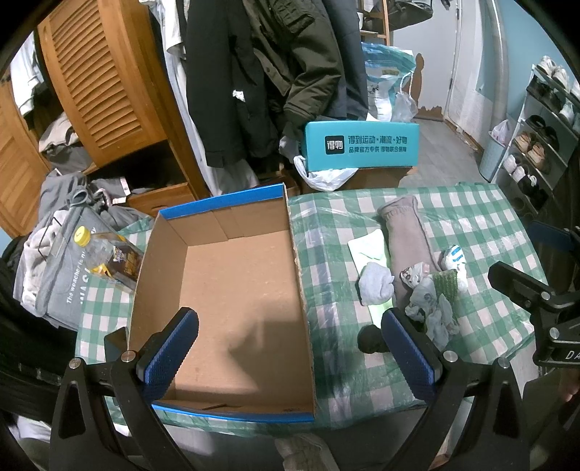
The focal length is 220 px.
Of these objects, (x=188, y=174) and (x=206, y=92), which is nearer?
(x=206, y=92)

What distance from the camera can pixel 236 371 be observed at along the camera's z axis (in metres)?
0.281

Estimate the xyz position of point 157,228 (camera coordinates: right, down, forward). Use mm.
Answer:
(-224, -27, 333)

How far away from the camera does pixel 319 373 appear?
265mm

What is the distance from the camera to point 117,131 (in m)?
0.524

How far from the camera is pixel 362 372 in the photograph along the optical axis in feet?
0.841

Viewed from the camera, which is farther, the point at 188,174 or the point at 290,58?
the point at 188,174

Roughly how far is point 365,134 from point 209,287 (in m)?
0.522

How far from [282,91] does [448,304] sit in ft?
2.054

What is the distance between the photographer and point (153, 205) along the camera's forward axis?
2.739 feet

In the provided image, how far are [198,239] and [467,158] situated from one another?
1.665 metres

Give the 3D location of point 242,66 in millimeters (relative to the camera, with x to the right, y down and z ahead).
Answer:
(-119, -456, 427)

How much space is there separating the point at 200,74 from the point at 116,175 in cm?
69.6

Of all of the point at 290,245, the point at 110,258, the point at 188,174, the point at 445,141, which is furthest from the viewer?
the point at 445,141

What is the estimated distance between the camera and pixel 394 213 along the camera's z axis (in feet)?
1.159

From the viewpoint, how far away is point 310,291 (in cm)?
33.8

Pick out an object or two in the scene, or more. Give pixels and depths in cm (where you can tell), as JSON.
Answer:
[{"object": "wooden wardrobe", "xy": [108, 90]}, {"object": "shoe rack", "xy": [536, 144]}, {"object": "yellow cap", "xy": [82, 236]}, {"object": "empty cardboard box", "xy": [232, 282], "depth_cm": 36.7}]

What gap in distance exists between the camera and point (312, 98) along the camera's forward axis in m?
0.451
